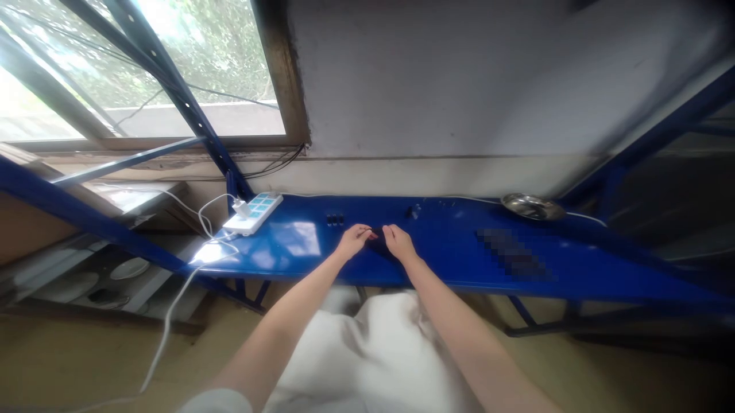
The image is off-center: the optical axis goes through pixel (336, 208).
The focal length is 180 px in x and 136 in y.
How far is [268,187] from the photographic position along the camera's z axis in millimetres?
708

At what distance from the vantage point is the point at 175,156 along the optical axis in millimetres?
671

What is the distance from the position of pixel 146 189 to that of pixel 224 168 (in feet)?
1.095

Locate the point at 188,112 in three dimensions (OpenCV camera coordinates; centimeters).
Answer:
(-39.9, -34.3, 48.4)

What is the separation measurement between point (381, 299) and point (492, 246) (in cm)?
36.3

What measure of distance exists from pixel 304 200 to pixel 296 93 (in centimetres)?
41.3

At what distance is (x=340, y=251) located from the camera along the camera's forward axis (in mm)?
389

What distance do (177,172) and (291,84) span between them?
597 mm

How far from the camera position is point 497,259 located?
465mm

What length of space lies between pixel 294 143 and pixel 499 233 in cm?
67.7

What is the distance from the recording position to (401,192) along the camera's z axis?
0.633m

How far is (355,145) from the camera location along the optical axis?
563 mm

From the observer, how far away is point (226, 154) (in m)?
0.594

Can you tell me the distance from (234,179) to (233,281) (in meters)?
0.516

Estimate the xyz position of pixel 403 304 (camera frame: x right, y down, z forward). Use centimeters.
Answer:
(12.8, 24.4, 34.7)

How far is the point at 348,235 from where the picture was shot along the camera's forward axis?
0.426 meters

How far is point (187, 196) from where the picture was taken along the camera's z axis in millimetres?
775

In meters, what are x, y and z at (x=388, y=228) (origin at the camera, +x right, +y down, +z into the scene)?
(0.123, 0.063, 0.426)
